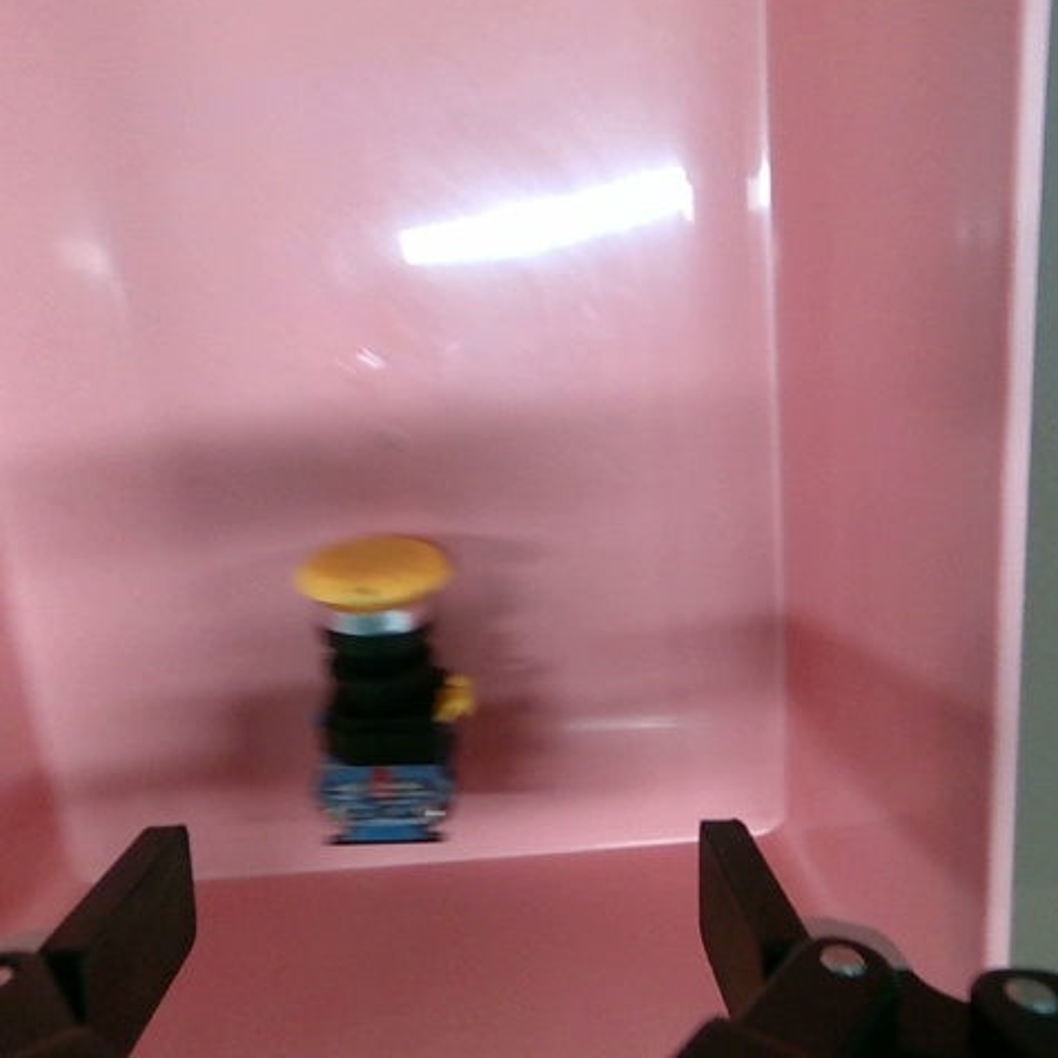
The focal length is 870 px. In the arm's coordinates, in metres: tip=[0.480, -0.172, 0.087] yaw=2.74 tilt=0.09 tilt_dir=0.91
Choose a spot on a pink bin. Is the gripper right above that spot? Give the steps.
Pink bin: pixel (624, 295)
Where the gripper would land: (467, 695)
Offset right in the picture ≈ 0.042 m
Offset up in the picture ≈ 0.105 m
Picture right, in the arm's axes = (cos(yaw), sin(yaw)) = (cos(2.74), sin(2.74)) = (-0.920, 0.391)
Picture up, in the arm's axes = (-sin(yaw), cos(yaw)) = (-0.391, -0.920)
Move = offset right × picture right + offset up × picture up = 0.042 × (-0.920, 0.391) + 0.105 × (-0.391, -0.920) = (-0.080, -0.080) m
Target = tip + move = (0.480, -0.172) + (-0.080, -0.080) = (0.400, -0.252) m
Distance to move = √((-0.080)² + (-0.080)²) = 0.113 m
Lined up (within 0.02 m)? 0.113 ≥ 0.02, so no
